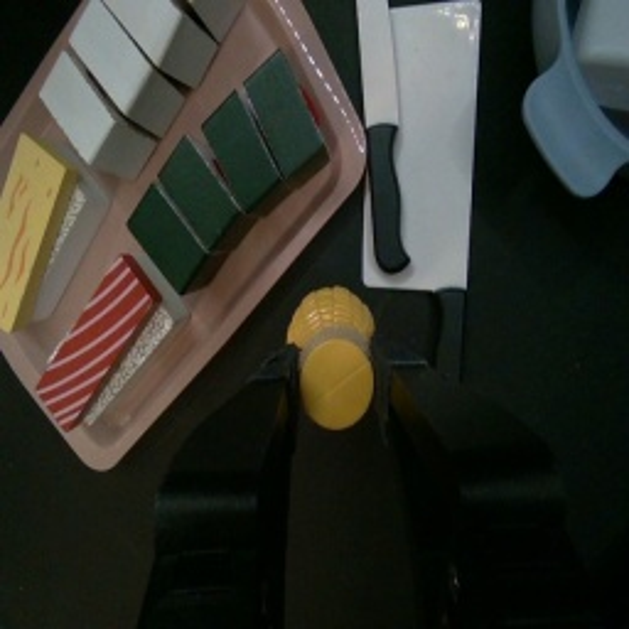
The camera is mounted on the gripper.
Give me the range from the camera to the point at (487, 389). Tell me briefly.
=> Roughly 21.8cm.
Give me the range from the camera to the point at (468, 254). Tell me briefly.
=> About 21.3cm.
Tell me the distance from the viewpoint to the point at (178, 217). Tell me briefly.
=> Estimated at 20.7cm.
Distance of the point at (468, 254) relative to the point at (178, 217)? Tell me briefly.
=> About 15.9cm.
In this picture, how far from the camera is the point at (391, 229)? Tell me briefly.
=> Depth: 21.1cm.
How far do you reckon the point at (431, 227) is from the point at (463, 101)? Answer in a sentence.
=> The distance is about 5.2cm.
